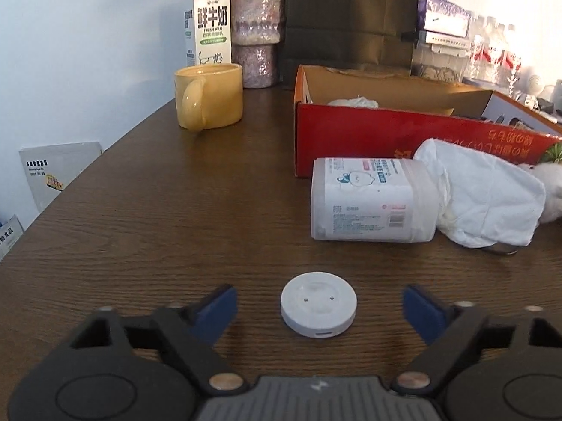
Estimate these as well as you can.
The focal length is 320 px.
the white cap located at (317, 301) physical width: 4 centimetres
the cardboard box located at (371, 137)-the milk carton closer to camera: the cardboard box
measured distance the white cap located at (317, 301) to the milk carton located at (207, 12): 54 centimetres
